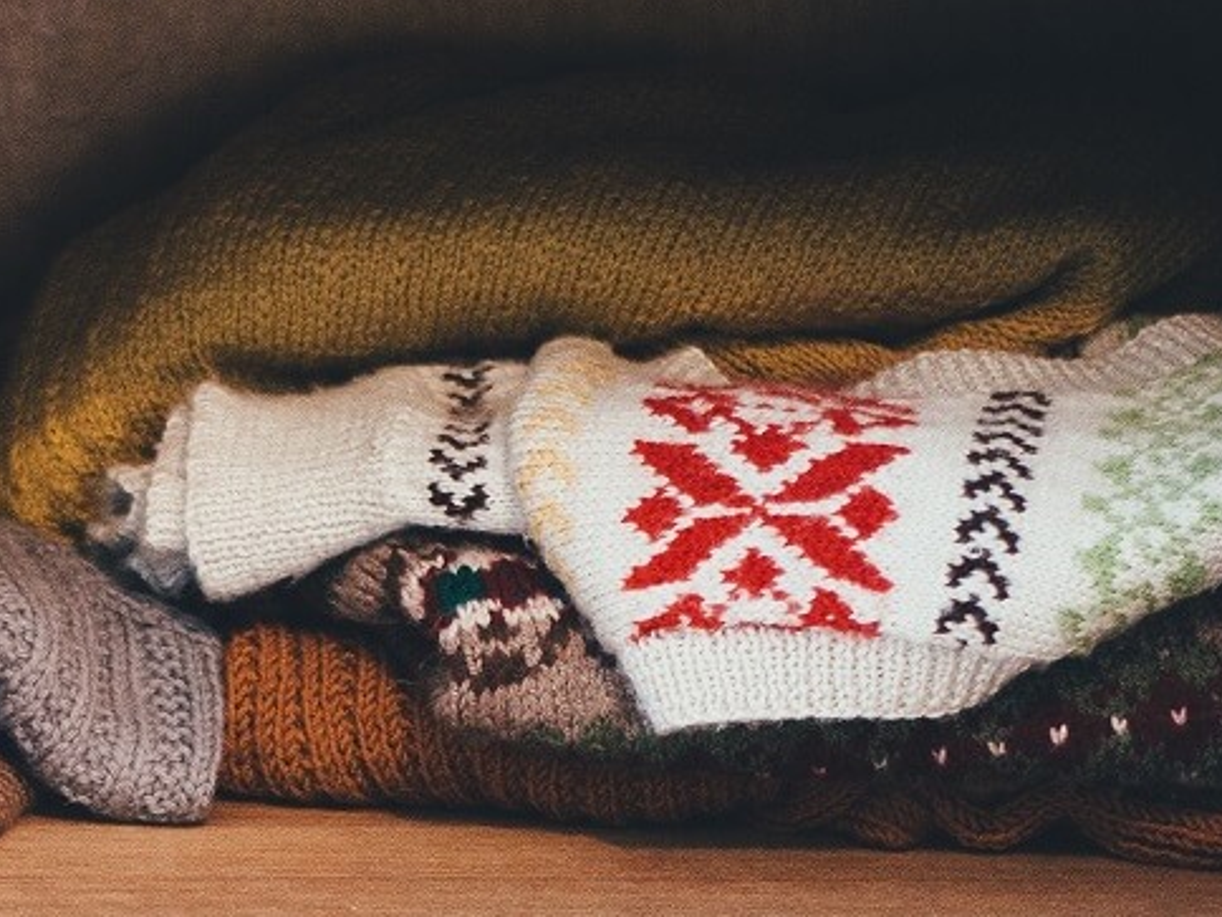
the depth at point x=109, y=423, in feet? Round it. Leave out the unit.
5

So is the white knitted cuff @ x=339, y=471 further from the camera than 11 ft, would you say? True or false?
false

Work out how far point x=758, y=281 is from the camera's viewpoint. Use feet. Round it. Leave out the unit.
5

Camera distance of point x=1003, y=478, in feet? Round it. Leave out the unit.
5

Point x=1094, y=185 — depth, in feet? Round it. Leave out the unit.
5

